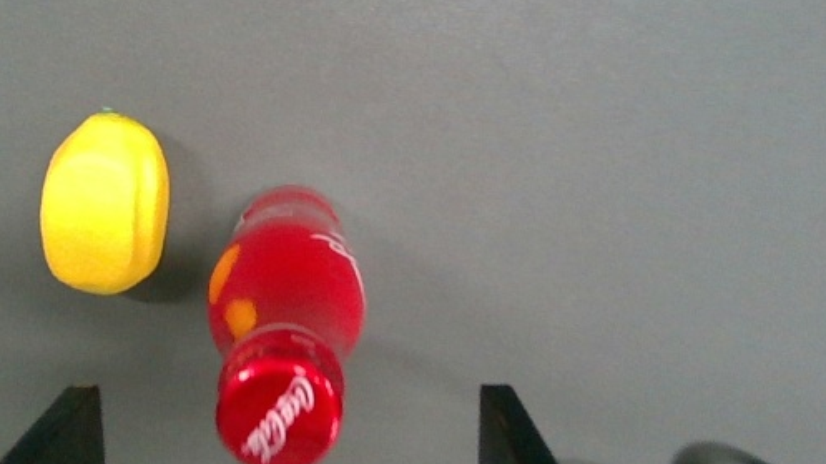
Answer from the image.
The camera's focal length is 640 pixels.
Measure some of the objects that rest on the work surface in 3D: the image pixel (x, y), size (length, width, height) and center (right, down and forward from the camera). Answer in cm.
- yellow plastic lemon: [105, 193], [7.1, 4.6, 4.9], [-12.6, -1.4, 26.1] cm

